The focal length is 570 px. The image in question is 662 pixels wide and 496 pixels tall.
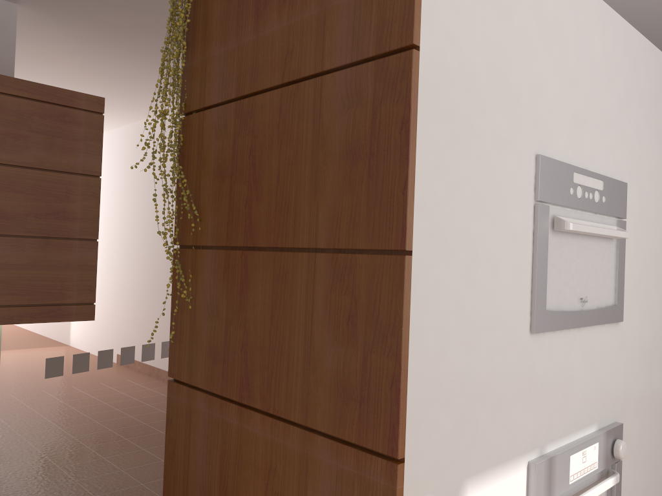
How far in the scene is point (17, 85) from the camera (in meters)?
2.79

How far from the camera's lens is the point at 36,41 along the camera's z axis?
3665 millimetres

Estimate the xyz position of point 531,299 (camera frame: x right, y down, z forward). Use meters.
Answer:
(0.51, 0.13, 1.45)

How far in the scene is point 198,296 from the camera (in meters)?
1.63

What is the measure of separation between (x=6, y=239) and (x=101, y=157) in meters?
0.64

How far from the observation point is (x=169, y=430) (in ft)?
5.64

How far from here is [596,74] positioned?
1717mm

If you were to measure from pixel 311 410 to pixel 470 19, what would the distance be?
924mm

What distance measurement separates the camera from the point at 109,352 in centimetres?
438

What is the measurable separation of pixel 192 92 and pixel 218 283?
0.59m

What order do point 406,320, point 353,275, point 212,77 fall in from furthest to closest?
point 212,77 > point 353,275 > point 406,320

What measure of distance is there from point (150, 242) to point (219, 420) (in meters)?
4.28

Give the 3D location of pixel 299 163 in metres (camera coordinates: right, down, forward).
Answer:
(-0.07, -0.20, 1.34)

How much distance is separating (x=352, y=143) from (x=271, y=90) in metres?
0.36

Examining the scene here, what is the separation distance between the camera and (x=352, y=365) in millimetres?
1190

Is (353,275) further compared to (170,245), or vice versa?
(170,245)

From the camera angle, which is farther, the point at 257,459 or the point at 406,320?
the point at 257,459

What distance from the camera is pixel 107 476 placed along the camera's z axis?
2987 mm

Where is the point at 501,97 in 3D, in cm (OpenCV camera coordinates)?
(40, -35, 134)

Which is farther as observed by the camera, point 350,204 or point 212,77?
point 212,77

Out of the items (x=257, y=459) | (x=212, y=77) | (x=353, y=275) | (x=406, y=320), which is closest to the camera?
(x=406, y=320)

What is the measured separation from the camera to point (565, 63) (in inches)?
61.9

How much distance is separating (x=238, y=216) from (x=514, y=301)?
0.73m
